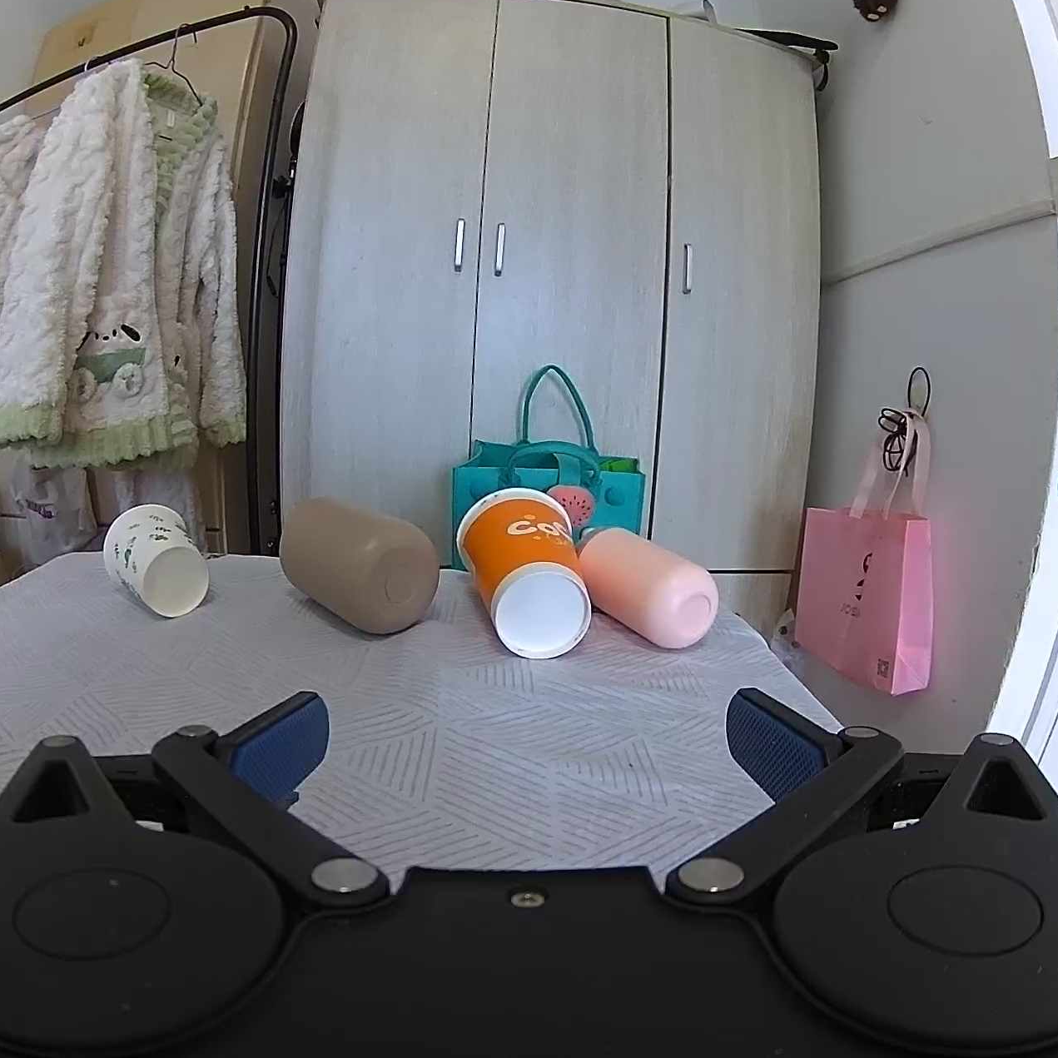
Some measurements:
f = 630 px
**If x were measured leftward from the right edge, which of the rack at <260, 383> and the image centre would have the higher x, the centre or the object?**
the object

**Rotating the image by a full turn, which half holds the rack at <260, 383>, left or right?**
left

